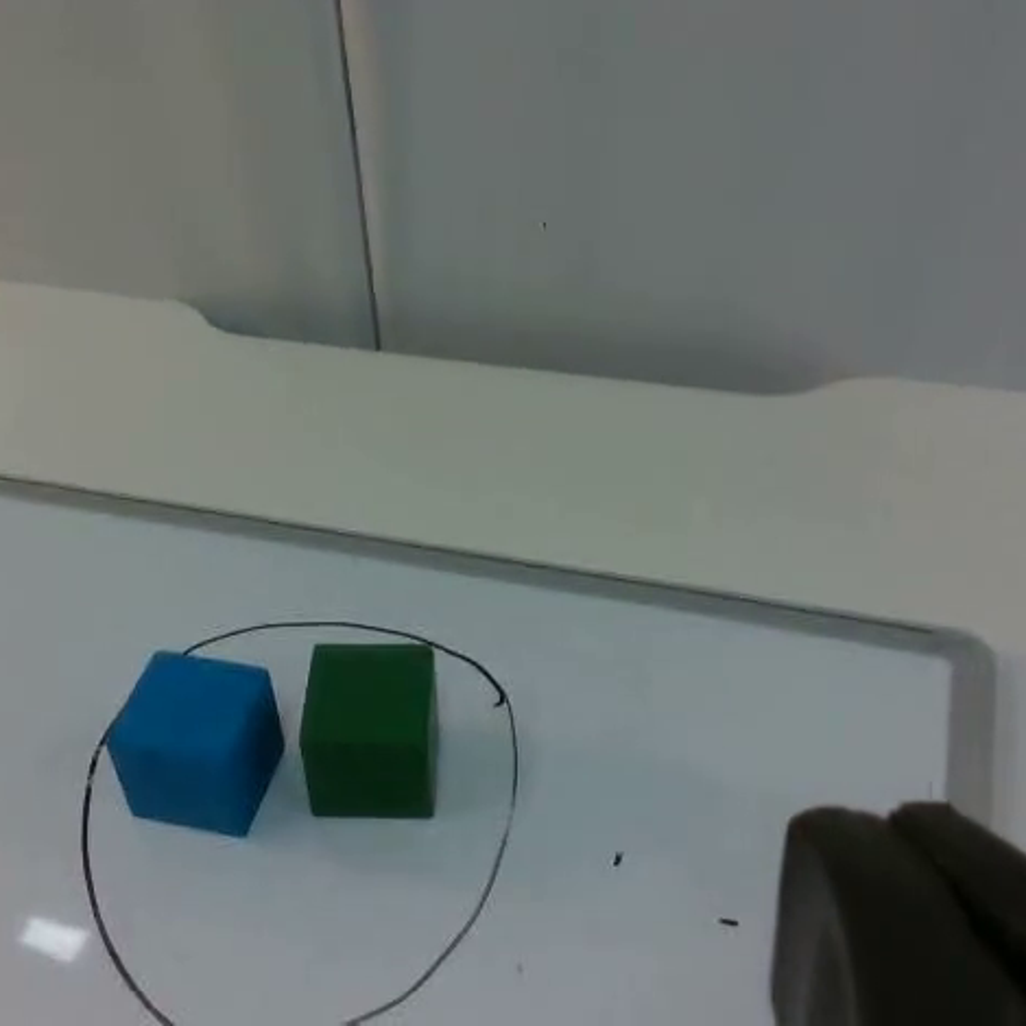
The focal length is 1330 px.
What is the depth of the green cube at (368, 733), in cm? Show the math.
Physical size: about 6.6 cm
Endpoints: (368, 647), (368, 815)
Size in the image = 815 - 647 = 168 px
Depth = focal length * physical size / size in the image = 1330 * 6.6 / 168 = 52.2 cm
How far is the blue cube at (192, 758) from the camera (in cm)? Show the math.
Physical size: about 6.6 cm
Endpoints: (179, 824), (212, 660)
Size in the image = sqrt((212 - 179)^2 + (824 - 660)^2) = 167 px
Depth = focal length * physical size / size in the image = 1330 * 6.6 / 167 = 52.6 cm
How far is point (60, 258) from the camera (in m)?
0.889
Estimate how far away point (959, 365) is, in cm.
72.0
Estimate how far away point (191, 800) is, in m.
0.517
